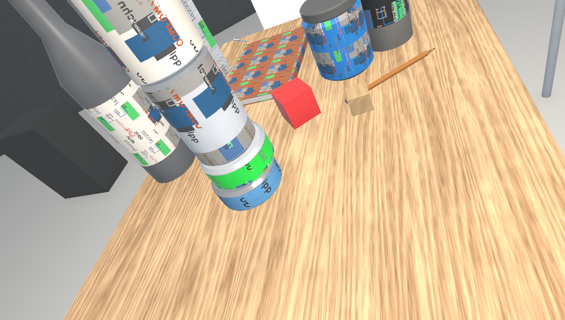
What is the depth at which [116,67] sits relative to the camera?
16.12 inches

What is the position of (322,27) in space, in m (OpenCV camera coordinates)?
(0.055, -0.181, 0.446)

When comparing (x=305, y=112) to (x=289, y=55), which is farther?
(x=289, y=55)

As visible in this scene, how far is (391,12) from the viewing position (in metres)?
0.474

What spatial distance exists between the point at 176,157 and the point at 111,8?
27.4 centimetres

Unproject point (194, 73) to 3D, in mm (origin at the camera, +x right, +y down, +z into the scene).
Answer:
(-78, -76, 291)

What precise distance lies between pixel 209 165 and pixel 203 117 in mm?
66

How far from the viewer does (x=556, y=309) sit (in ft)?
0.718

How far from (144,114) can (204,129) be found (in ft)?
0.545

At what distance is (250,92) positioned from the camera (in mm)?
572

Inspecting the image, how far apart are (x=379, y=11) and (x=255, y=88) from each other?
0.231 m

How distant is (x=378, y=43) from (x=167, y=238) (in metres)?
0.419

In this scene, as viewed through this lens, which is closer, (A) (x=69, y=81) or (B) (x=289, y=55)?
(A) (x=69, y=81)

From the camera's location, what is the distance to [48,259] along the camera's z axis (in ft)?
5.894

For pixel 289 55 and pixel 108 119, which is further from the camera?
pixel 289 55

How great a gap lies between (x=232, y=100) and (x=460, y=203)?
0.776ft

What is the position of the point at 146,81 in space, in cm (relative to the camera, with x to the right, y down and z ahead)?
(-11.6, -6.7, 28.0)

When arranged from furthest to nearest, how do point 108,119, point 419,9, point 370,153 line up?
point 419,9 → point 108,119 → point 370,153

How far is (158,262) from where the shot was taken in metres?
0.395

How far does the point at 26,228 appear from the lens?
7.007 ft

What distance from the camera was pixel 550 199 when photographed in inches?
10.54

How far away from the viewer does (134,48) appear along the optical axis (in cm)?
25.9

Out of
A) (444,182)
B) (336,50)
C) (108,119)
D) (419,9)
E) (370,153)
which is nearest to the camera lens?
(444,182)
